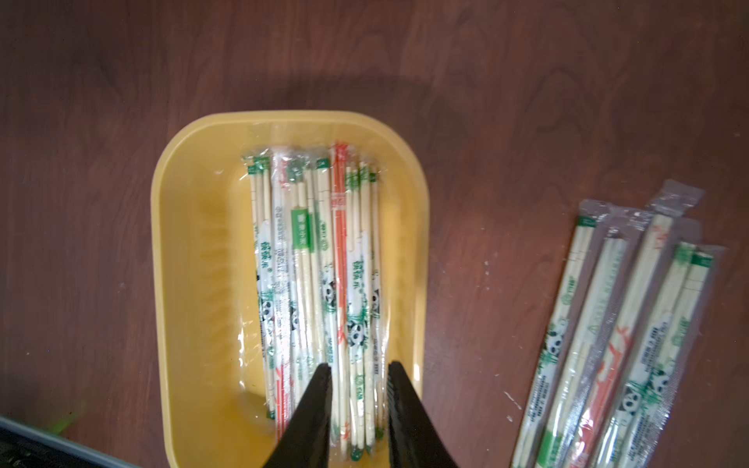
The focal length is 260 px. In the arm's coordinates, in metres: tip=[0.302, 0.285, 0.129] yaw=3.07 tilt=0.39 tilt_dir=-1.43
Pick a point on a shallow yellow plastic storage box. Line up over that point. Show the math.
Shallow yellow plastic storage box: at (217, 428)
Spot straight below the gripper: (378, 291)
Offset right in the picture ≈ -0.122 m
Offset up in the picture ≈ -0.100 m
Picture right, in the arm's axes = (cos(yaw), sin(yaw)) = (cos(3.07), sin(3.07)) = (-0.997, 0.072)
Picture up, in the arm's axes = (-sin(yaw), cos(yaw)) = (-0.072, -0.997)
Move = offset right · picture right + offset up · picture up = -0.122 · (-0.997, 0.072) + (-0.100) · (-0.072, -0.997) = (0.129, 0.091) m
Target = tip + move = (0.302, 0.285) + (0.129, 0.091) = (0.431, 0.376) m
Length of the move = √(0.129² + 0.091²) = 0.158 m
Lined up before moving (within 0.02 m)? 0.158 ≥ 0.02, so no
